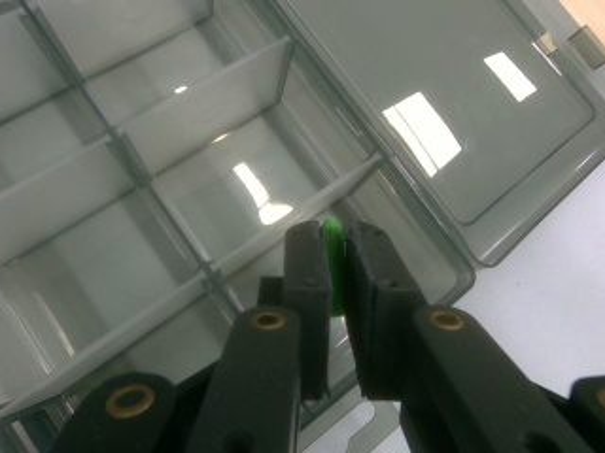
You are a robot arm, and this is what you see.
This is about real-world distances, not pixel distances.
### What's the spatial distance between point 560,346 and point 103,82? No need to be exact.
about 21 cm

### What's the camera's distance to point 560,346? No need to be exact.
about 17 cm

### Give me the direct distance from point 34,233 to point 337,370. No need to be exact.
about 11 cm

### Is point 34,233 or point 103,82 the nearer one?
point 34,233

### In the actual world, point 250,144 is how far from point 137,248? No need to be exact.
about 6 cm

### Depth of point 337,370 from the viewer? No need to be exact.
about 15 cm

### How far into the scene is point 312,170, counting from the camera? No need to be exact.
about 17 cm

